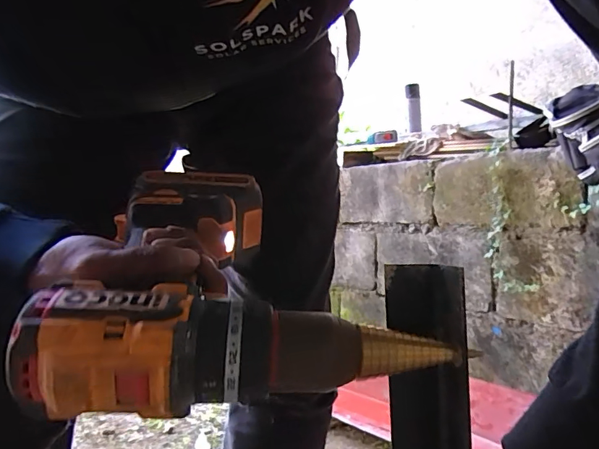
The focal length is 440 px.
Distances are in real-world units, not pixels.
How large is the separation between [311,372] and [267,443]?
30.0 cm

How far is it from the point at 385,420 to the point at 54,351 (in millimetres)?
1043

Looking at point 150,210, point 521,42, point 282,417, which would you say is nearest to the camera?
point 150,210

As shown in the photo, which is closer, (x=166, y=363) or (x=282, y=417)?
(x=166, y=363)

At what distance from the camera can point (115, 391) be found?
205mm

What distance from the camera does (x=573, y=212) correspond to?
931mm

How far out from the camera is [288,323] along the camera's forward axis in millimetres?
230

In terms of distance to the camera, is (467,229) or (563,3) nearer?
(563,3)

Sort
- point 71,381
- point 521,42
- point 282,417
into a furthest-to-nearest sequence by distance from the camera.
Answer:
point 521,42
point 282,417
point 71,381

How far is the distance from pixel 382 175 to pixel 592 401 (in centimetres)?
117.5

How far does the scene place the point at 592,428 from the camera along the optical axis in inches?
8.71

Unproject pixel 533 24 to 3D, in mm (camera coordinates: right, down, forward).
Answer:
(844, -723, 1571)

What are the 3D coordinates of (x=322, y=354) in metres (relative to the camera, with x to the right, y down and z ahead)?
(0.012, 0.066, 0.226)

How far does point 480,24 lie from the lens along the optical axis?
1707 millimetres

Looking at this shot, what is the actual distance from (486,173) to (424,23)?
102.2 centimetres

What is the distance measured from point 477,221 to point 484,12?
1.032 m

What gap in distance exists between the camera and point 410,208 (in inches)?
50.55

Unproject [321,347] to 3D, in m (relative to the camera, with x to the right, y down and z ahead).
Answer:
(0.011, 0.063, 0.227)

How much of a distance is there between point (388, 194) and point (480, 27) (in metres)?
0.882

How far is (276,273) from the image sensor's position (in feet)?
1.484

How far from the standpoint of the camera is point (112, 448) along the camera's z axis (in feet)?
3.805

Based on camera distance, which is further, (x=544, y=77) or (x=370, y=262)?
(x=544, y=77)

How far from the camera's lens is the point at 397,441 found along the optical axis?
0.269 metres
